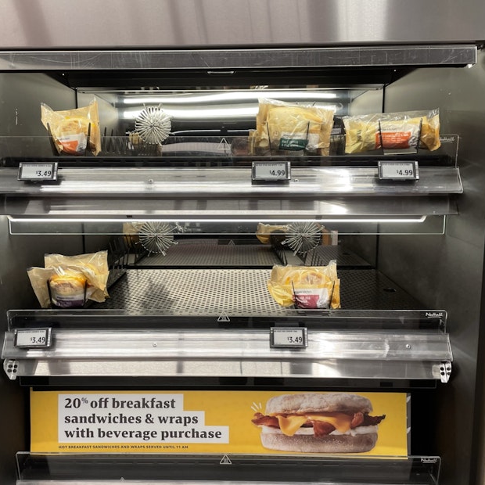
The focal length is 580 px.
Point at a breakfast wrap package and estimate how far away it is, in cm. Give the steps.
Position in the image: (392, 131)
Edge pixels: (345, 134), (440, 128)
Apparent span = √((440 - 345)² + (134 - 128)²) = 95 px
Physical span ≈ 17.8 cm
Depth = focal length × physical span / apparent span = 580 × 17.8 / 95 = 108.7 cm
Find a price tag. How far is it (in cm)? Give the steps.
Position in the image: (398, 170)
Edge pixels: (379, 170), (417, 171)
Apparent span = √((417 - 379)² + (171 - 170)²) = 38 px
Physical span ≈ 6.8 cm
Depth = focal length × physical span / apparent span = 580 × 6.8 / 38 = 103.8 cm
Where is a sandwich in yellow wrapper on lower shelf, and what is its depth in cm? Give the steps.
Position in the image: (70, 279)
Edge pixels: (32, 286), (108, 273)
Apparent span = √((108 - 32)² + (286 - 273)²) = 77 px
Physical span ≈ 15.5 cm
Depth = focal length × physical span / apparent span = 580 × 15.5 / 77 = 116.8 cm
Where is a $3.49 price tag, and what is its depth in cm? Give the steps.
Position in the image: (37, 171)
Edge pixels: (18, 171), (56, 170)
Apparent span = √((56 - 18)² + (171 - 170)²) = 38 px
Physical span ≈ 7.0 cm
Depth = focal length × physical span / apparent span = 580 × 7.0 / 38 = 106.8 cm
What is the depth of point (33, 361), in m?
1.120
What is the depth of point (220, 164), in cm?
107.2
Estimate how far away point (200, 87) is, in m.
1.264
